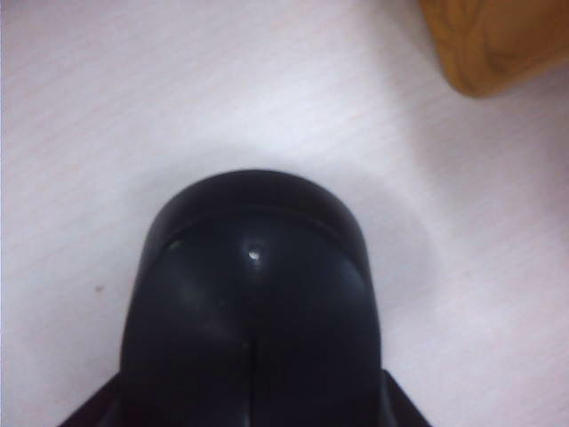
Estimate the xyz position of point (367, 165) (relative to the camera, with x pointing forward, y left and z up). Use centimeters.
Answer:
(11.7, -2.2, 1.4)

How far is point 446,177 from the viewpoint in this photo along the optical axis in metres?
0.12

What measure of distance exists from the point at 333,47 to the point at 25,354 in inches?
4.79

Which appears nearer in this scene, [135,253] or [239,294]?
[239,294]

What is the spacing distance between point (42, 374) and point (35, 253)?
0.03 m

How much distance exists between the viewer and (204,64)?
0.11m

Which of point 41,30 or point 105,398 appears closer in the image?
point 105,398

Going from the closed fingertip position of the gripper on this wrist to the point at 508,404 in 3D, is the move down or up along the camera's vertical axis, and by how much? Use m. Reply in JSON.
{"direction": "down", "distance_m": 0.019}

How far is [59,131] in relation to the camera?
0.11 metres

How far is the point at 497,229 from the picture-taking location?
0.12 m

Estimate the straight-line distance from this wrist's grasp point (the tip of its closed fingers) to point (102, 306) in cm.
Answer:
4.9

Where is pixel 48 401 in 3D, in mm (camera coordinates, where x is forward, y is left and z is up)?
(113, 68, -52)

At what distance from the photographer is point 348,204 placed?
0.383ft

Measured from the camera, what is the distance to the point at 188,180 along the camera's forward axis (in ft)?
0.37

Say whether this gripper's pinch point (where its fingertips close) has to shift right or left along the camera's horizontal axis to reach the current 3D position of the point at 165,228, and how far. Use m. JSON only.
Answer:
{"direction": "left", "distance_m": 0.018}

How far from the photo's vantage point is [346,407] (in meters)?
0.08

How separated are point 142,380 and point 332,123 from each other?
8.0 cm

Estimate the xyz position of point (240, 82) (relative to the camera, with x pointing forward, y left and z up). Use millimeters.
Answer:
(114, 14, 37)

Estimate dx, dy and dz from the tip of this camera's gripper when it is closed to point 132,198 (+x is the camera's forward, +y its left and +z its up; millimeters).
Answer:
(18, 35, 42)

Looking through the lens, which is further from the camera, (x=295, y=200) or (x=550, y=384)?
(x=550, y=384)

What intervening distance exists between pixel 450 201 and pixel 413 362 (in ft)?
0.16

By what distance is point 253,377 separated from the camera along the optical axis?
82mm

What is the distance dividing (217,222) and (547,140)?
10.2cm

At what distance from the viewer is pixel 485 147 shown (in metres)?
0.12

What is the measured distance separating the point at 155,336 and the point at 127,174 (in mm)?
51
